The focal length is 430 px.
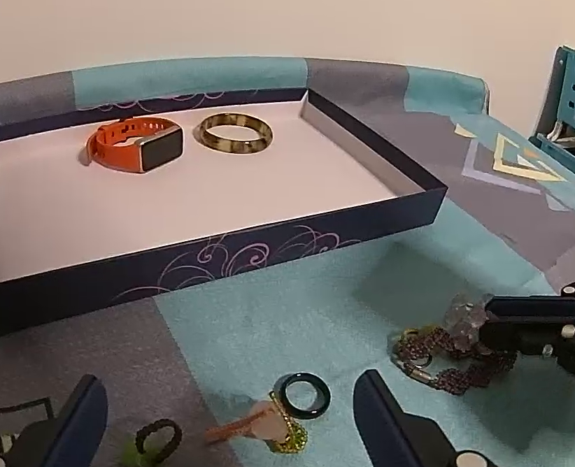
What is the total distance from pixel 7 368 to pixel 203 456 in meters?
0.096

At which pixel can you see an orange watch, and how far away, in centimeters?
(141, 143), 27.8 centimeters

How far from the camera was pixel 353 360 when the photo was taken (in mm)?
198

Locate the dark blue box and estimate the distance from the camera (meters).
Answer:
(210, 264), 0.214 meters

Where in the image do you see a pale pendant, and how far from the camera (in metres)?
(275, 432), 0.152 metres

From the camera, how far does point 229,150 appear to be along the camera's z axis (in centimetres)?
33.3

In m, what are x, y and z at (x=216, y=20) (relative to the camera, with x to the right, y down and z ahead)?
(-0.066, -0.220, 0.401)

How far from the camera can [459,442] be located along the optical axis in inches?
6.61

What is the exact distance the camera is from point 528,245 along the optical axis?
0.314 meters

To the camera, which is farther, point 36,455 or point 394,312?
point 394,312

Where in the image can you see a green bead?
[157,437]

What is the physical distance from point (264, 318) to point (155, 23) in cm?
31.6

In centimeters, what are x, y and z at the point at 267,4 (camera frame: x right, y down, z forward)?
(-1.4, -24.8, 41.9)

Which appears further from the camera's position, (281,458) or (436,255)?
(436,255)

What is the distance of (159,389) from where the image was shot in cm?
16.6

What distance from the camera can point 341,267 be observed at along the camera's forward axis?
25.1cm

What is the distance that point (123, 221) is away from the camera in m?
0.247

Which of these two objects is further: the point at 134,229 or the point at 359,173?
the point at 359,173

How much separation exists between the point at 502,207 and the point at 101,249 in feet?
1.081

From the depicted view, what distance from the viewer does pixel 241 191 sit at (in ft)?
0.966

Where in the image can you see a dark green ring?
(302, 395)

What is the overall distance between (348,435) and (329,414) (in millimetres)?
13

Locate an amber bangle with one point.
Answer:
[233,133]
